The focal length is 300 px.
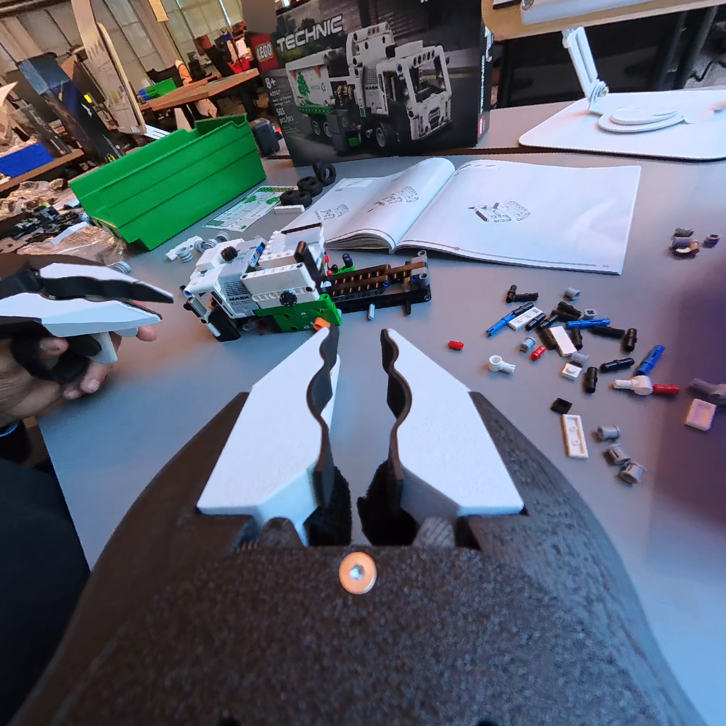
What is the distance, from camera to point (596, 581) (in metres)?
0.052

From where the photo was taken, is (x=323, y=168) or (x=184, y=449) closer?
(x=184, y=449)

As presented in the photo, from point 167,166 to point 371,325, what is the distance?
472 millimetres

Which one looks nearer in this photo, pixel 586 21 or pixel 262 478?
pixel 262 478

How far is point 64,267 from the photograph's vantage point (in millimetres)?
236

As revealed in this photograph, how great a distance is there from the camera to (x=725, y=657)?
0.107 metres

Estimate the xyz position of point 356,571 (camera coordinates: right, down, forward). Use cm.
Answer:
(-0.1, 3.6, 5.2)

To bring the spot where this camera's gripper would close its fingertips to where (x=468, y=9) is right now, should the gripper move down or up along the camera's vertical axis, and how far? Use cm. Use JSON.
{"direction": "up", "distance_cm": 38.8}

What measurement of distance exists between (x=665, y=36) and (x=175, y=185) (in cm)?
132.4

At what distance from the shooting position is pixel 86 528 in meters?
0.206

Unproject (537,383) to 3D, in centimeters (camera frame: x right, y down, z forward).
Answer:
(10.9, 1.3, 19.0)

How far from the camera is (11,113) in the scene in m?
2.057

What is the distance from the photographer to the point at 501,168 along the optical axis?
352 millimetres

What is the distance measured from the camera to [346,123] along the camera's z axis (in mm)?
499

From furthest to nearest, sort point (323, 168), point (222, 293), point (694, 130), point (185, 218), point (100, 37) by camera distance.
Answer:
point (100, 37) → point (185, 218) → point (323, 168) → point (694, 130) → point (222, 293)

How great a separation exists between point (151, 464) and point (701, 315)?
1.262ft

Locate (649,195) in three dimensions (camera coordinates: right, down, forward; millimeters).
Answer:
(259, -152, 276)

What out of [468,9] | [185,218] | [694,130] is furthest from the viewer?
[185,218]

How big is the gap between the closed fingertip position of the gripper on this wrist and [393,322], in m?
0.110

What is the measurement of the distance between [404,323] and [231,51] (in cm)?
666.3

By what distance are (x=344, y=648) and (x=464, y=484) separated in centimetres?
3.8

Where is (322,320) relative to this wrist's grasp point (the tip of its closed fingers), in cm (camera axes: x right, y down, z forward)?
(-3.4, -2.2, 11.2)

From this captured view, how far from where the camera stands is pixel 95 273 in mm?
233

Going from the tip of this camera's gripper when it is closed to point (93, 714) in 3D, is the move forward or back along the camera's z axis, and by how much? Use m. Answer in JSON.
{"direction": "back", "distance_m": 0.115}

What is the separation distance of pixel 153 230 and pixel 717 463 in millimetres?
680

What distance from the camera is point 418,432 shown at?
81 mm
